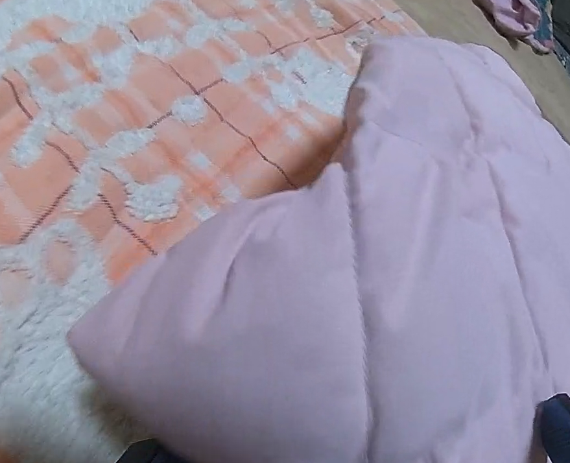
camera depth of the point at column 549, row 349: 3.8 inches
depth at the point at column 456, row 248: 3.3 inches
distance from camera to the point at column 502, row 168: 4.7 inches
